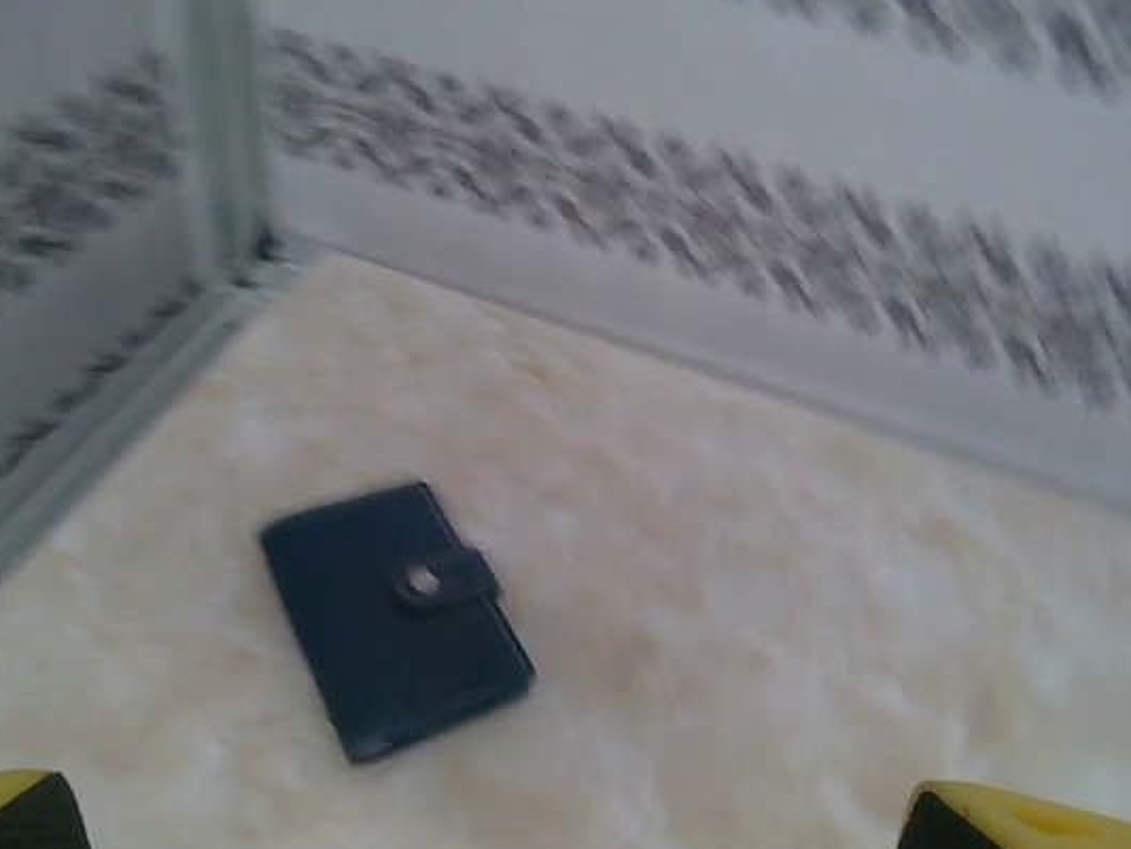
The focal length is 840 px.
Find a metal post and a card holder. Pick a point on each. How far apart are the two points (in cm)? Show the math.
Metal post: at (223, 124), depth ≈ 46.0 cm
Card holder: at (393, 618), depth ≈ 31.8 cm
Difference across the image ≈ 27.8 cm
Depth difference = 46.0 - 31.8 = 14.2 cm
Total distance = √(difference across the image² + depth difference²) = √(27.8² + 14.2²) = 31.2 cm
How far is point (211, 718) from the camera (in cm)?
30.4
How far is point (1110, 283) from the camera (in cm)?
37.6
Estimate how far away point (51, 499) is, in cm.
37.1
